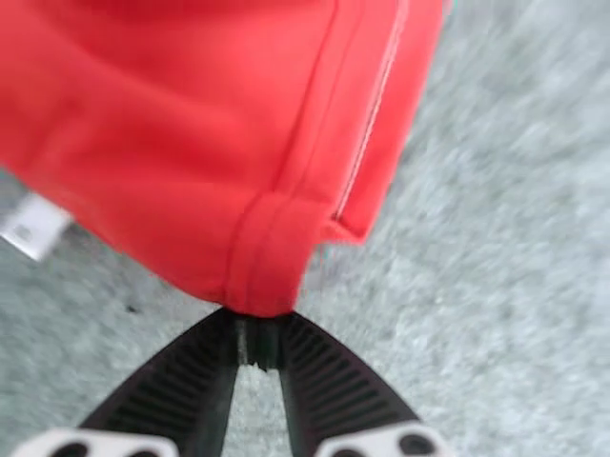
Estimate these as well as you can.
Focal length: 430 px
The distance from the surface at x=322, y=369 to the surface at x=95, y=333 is 84 mm.
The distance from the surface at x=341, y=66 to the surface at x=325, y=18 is 13 mm.
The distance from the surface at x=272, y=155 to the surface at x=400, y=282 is 57 mm.
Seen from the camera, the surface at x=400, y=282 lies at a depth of 136 mm.
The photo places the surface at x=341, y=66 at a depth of 117 mm.
